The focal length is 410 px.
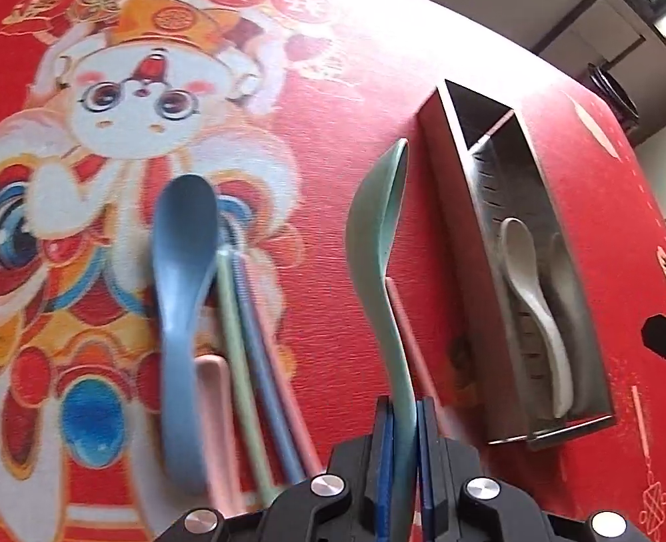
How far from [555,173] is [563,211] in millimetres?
56

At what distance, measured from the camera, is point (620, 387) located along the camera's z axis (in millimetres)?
290

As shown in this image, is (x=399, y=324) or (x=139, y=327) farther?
(x=399, y=324)

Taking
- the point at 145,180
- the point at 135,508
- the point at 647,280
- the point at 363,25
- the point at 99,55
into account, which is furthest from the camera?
the point at 647,280

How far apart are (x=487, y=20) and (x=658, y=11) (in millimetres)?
855

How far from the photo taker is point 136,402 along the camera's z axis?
164 mm

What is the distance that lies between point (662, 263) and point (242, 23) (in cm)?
58.6

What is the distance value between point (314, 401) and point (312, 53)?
274 millimetres

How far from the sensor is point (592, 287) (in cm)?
33.1

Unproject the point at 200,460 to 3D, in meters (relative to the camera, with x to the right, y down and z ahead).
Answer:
(-0.057, 0.075, 0.150)

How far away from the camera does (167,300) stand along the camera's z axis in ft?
0.578

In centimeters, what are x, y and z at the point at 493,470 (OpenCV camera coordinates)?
(9.2, 11.9, 21.1)

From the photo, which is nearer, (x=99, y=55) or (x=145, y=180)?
(x=145, y=180)

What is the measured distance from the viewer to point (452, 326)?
24.6 cm

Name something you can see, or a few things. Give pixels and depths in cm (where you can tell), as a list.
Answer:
- blue spoon (181,312): 17.5 cm
- pink spoon (217,426): 16.5 cm
- steel utensil tray (533,422)
- green spoon (383,232)

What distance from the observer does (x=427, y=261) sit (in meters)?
0.262

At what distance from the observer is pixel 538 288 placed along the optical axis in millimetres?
275

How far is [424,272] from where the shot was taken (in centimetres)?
25.6
